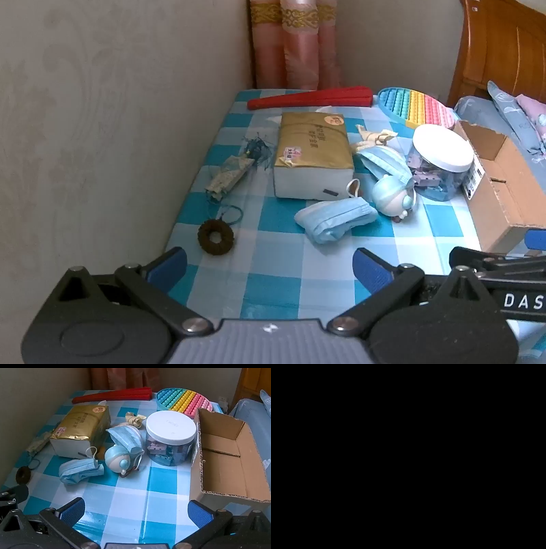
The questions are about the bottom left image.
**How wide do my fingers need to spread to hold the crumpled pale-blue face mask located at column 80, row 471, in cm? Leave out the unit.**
3.7

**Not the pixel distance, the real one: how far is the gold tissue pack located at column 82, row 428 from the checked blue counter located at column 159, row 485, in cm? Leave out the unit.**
18.1

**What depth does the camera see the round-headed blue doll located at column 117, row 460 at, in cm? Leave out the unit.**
26.9

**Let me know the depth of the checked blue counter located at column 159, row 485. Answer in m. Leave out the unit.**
0.279

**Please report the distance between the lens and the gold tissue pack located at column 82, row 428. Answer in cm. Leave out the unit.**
29.2

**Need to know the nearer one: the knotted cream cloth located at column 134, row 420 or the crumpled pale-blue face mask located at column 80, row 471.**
crumpled pale-blue face mask

